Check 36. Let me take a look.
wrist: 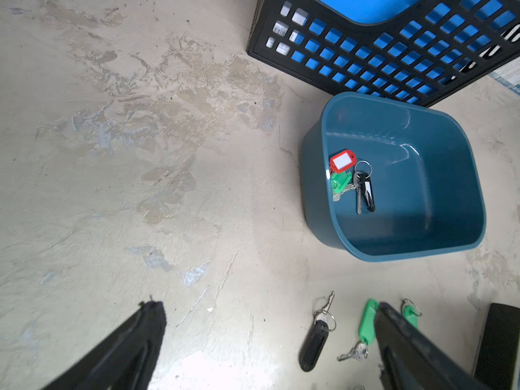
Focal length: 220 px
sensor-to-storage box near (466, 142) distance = 0.280 metres
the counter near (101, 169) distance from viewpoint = 0.200 metres
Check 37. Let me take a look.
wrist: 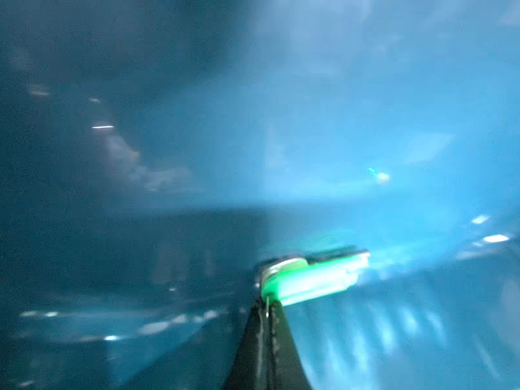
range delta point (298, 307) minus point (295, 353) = 0.056 metres
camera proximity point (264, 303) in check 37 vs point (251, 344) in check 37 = Point (251, 344) in check 37
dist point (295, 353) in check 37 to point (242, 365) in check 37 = 0.017 metres
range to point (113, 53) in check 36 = 0.220 metres
